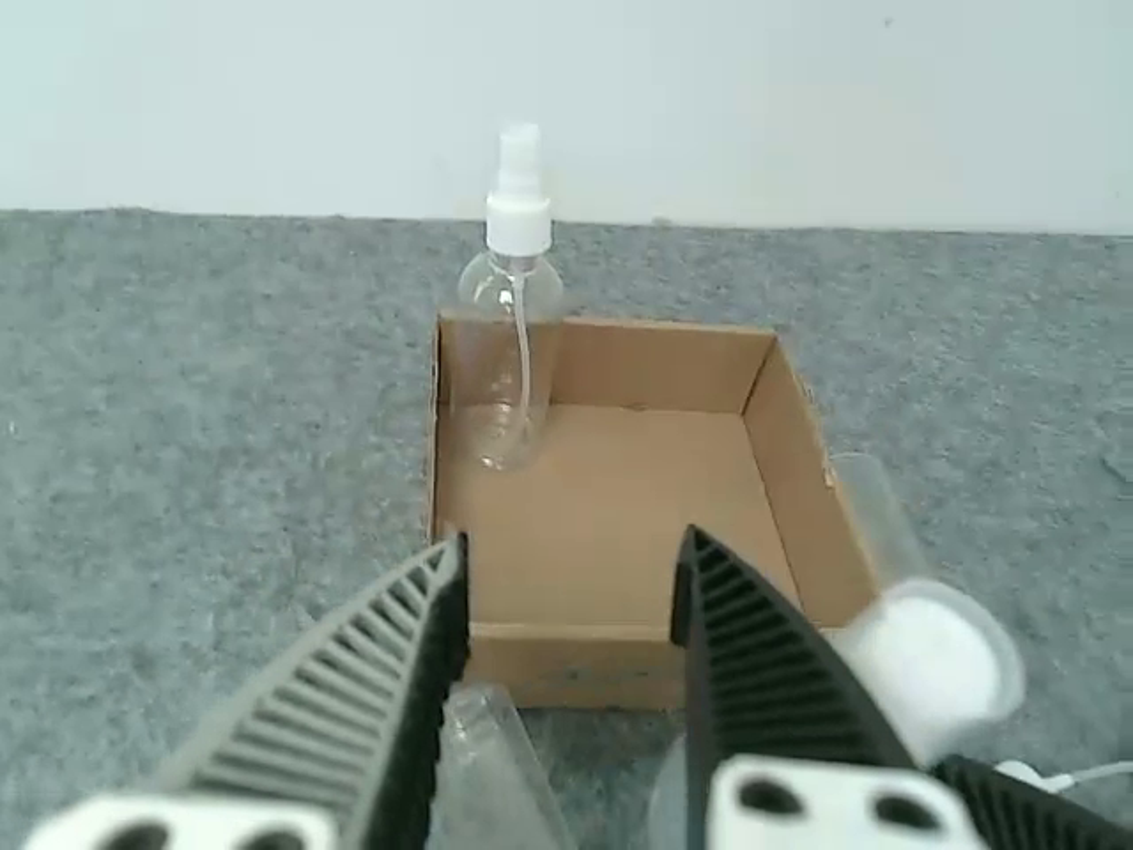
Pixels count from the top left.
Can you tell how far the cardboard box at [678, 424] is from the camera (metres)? 0.387
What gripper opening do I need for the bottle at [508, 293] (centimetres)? 3.9
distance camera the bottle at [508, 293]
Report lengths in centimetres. 29.8
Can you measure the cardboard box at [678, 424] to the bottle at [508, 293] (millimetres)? 127
